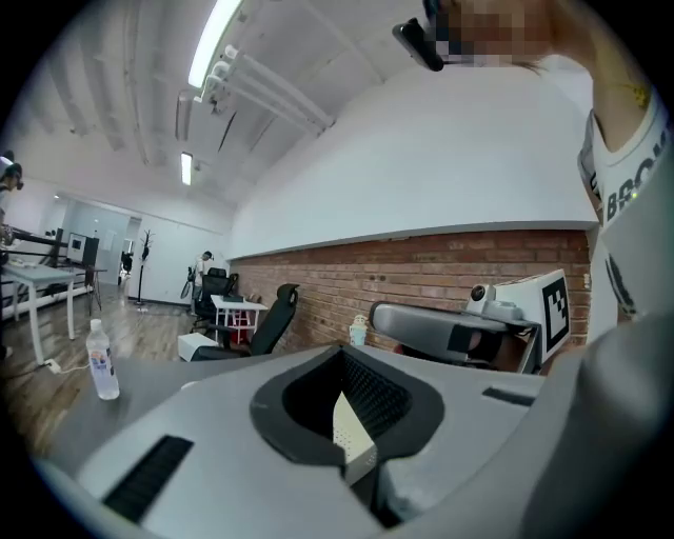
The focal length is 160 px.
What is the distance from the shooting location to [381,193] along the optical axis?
85.4 cm

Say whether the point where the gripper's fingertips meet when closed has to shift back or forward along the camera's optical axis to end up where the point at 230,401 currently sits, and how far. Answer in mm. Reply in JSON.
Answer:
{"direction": "back", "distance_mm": 60}

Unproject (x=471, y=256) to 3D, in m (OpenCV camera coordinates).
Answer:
(0.619, -0.055, 0.618)

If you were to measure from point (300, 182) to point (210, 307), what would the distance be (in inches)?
95.85

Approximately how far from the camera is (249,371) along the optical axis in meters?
0.069

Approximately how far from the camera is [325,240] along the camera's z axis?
3.622 ft

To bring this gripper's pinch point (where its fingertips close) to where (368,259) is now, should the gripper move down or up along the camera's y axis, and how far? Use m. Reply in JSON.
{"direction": "up", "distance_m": 0.108}

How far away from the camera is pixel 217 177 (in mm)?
2900

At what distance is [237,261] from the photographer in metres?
3.330

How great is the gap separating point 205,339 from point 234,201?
4040 millimetres

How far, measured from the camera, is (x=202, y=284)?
7.670ft

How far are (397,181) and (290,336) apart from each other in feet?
5.062

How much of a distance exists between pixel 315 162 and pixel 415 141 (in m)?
1.037

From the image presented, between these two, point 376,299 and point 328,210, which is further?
point 328,210

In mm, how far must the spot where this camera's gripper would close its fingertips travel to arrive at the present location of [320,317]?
1160

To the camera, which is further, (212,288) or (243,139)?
(212,288)

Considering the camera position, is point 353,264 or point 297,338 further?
point 297,338

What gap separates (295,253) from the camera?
161.1cm

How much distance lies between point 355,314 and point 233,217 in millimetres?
4821

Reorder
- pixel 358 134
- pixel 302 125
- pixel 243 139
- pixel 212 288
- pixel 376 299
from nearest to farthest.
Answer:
pixel 376 299 → pixel 358 134 → pixel 302 125 → pixel 243 139 → pixel 212 288

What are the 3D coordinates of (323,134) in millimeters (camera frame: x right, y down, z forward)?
(-164, -1500, 1471)

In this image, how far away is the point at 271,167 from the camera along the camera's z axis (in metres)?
2.549

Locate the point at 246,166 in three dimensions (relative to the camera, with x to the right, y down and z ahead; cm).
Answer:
(-181.6, -201.3, 259.8)

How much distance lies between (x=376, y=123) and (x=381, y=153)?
14.54 inches

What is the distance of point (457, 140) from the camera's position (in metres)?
0.569

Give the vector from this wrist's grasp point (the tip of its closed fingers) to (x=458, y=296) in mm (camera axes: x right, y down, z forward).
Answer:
(550, 79, 524)

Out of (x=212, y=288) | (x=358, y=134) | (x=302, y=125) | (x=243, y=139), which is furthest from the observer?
(x=212, y=288)
